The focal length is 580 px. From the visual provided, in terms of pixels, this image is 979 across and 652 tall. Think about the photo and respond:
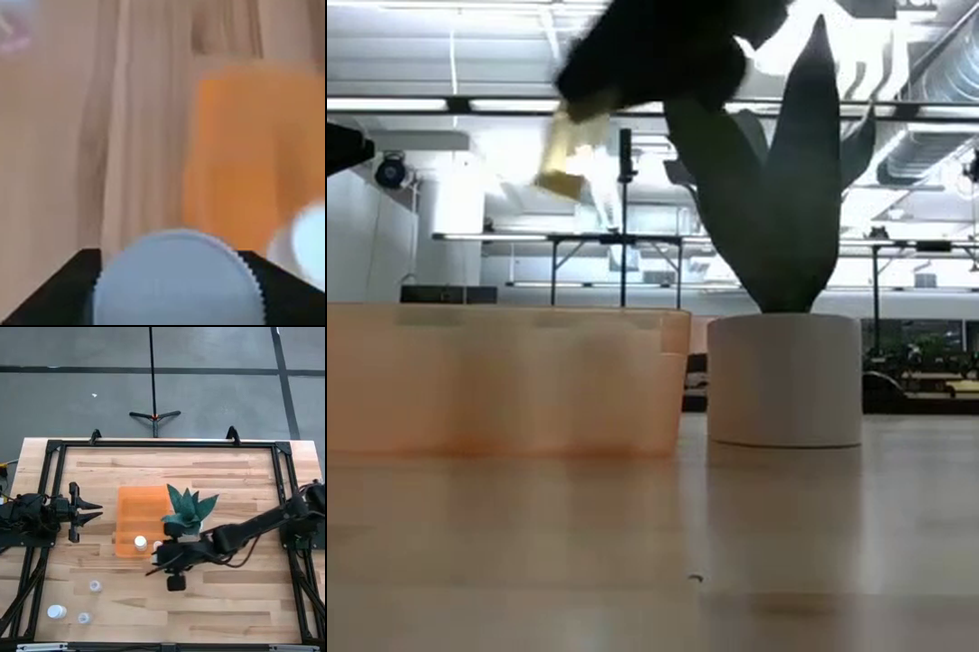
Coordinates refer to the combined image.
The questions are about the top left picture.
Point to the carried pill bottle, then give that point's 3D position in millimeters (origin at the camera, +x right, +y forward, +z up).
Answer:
(176, 318), at (2, 82, -22)

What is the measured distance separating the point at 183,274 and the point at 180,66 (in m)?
0.258

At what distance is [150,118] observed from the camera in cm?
31.0

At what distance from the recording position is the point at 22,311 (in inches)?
2.97

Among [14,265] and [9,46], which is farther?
[9,46]

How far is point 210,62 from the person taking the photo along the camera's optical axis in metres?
0.337

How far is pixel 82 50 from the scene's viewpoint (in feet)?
1.073

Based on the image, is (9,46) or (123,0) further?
(123,0)

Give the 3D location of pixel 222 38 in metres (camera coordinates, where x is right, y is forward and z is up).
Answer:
(0.036, 0.350, 0.075)

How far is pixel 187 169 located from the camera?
11.68 inches

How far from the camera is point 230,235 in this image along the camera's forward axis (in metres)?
0.281

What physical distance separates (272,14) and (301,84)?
0.115m

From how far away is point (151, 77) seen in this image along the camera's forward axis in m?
0.325

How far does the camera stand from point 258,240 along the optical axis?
0.924 ft

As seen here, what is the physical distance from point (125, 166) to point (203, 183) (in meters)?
0.041

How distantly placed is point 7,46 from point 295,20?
0.178m

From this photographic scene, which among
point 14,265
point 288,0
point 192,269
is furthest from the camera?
point 288,0

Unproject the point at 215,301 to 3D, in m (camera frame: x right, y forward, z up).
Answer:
(0.008, 0.084, -0.020)
